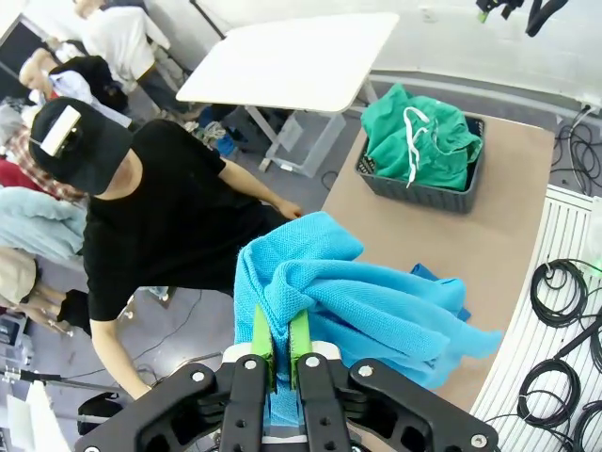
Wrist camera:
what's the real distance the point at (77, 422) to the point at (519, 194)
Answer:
They're about 2.88 meters apart.
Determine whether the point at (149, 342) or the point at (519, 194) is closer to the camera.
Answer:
It looks like the point at (519, 194) is nearer.
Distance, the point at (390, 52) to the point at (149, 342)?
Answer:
~2.75 meters
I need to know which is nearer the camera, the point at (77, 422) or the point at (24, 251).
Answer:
I'd say the point at (77, 422).
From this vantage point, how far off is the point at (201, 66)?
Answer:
I'd say 1.85 meters.
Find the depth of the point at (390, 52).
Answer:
The point at (390, 52) sits about 2.07 meters away.
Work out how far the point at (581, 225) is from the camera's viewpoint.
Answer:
The camera is 0.74 meters from the point at (581, 225).
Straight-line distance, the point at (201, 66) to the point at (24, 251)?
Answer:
They're about 2.17 meters apart.
